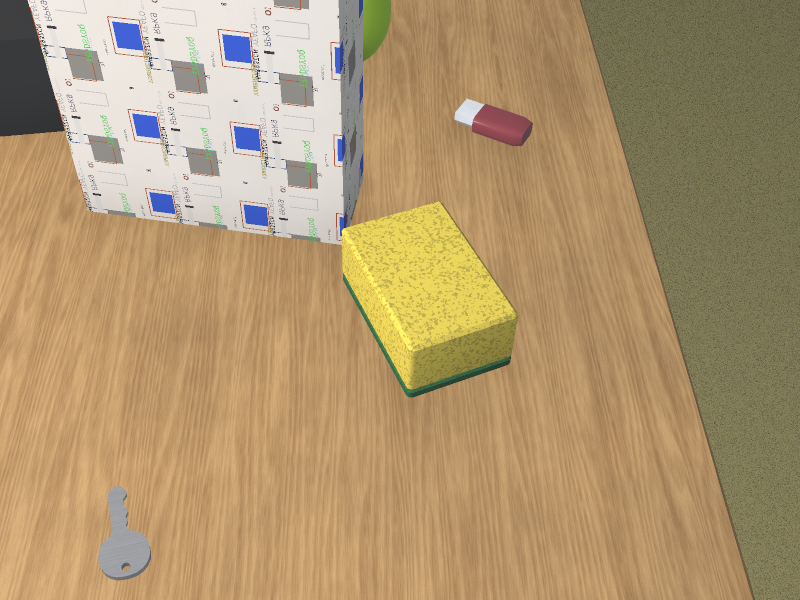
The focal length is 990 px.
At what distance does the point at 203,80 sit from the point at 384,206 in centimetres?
14.5

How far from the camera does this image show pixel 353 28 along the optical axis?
513 mm

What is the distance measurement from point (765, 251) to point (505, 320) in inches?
59.82

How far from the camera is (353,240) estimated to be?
0.53m

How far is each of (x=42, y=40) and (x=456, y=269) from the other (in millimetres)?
244

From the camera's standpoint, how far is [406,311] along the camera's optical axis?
1.626 feet

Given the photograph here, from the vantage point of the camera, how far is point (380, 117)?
0.67m

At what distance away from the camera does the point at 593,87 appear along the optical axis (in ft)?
2.28

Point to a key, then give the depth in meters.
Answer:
(122,543), 0.448 meters

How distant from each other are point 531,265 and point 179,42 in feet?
0.76

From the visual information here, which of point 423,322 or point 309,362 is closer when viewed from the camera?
point 423,322

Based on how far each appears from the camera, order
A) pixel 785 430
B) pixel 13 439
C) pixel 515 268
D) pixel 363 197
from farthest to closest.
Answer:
pixel 785 430, pixel 363 197, pixel 515 268, pixel 13 439

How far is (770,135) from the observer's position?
2.11m

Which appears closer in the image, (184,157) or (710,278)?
(184,157)

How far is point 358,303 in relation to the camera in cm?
54.6

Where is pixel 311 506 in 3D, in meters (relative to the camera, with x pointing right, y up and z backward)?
(-0.042, -0.098, -0.466)

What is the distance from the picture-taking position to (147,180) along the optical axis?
570 mm

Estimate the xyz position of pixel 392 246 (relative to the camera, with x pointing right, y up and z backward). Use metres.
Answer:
(-0.004, 0.029, -0.526)

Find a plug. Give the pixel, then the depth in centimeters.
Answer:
(494, 122), 64.5 centimeters
